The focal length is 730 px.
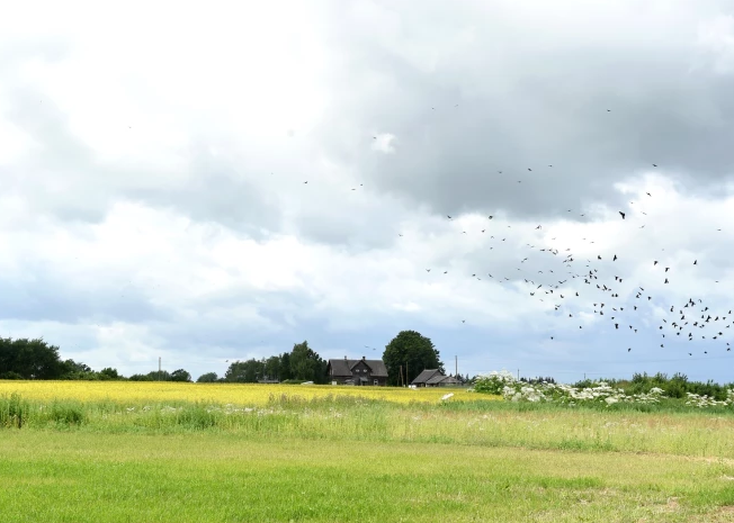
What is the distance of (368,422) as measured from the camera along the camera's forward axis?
30.0 meters

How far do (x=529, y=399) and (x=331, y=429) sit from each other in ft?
72.3

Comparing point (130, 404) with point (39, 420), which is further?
point (130, 404)

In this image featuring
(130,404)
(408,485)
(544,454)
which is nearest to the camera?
(408,485)

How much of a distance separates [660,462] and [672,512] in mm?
8780

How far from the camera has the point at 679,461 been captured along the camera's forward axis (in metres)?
22.8

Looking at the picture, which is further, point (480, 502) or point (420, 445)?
point (420, 445)

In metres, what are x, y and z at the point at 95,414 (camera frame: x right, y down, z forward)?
(-12.21, 6.88, 32.92)

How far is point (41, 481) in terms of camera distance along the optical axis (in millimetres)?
16035

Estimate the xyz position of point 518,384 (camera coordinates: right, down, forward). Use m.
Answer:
(12.29, 9.97, 59.55)

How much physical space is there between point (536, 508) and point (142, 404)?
2943 centimetres

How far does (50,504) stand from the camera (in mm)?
13615

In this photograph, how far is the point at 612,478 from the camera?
17.9 metres

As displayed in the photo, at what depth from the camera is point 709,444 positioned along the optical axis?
86.5 feet

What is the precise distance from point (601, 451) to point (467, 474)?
32.3 ft

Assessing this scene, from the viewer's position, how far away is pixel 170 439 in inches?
1051

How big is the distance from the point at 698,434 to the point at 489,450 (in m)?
9.07

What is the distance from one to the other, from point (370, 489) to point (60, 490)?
6.32 meters

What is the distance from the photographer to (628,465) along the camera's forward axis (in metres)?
21.3

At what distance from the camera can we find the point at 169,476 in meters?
16.8

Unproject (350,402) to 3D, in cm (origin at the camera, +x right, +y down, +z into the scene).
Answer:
(-95, 822, 4278)

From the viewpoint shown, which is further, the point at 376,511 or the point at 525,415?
the point at 525,415

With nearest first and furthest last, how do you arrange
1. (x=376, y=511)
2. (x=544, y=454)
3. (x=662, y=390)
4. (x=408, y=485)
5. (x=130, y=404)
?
(x=376, y=511), (x=408, y=485), (x=544, y=454), (x=130, y=404), (x=662, y=390)
